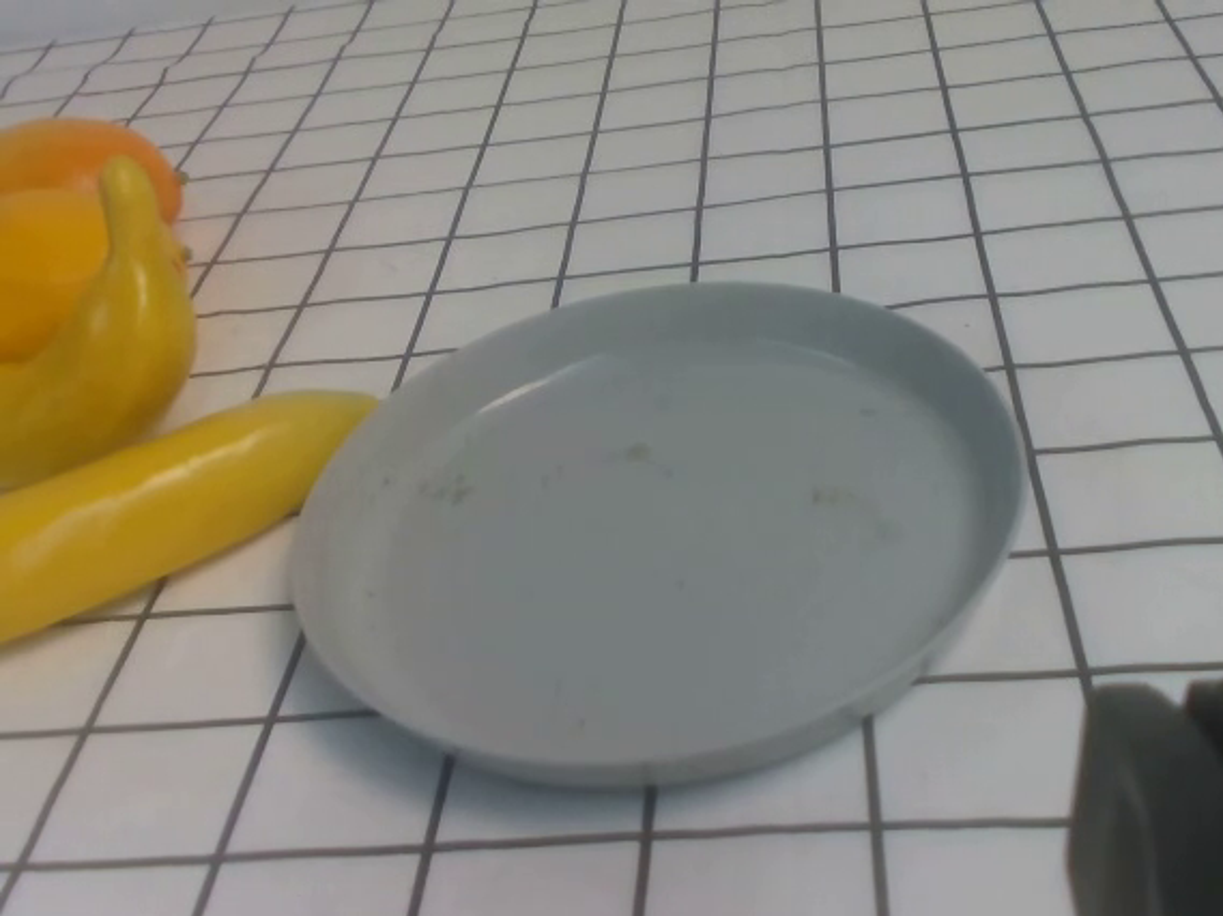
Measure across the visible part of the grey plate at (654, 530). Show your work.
Physical size ~ 18.9 cm
Edges: (290, 564), (1019, 508)
Size in the image = sqrt((1019 - 290)**2 + (564 - 508)**2) = 731 px
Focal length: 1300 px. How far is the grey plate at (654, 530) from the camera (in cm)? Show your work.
Depth = focal length * physical size / size in the image = 1300 * 18.9 / 731 = 33.6 cm
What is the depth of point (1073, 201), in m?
0.465
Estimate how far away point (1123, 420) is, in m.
0.368
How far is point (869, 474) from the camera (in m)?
0.361
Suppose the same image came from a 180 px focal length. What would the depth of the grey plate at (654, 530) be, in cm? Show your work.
Depth = focal length * physical size / size in the image = 180 * 18.9 / 731 = 4.7 cm
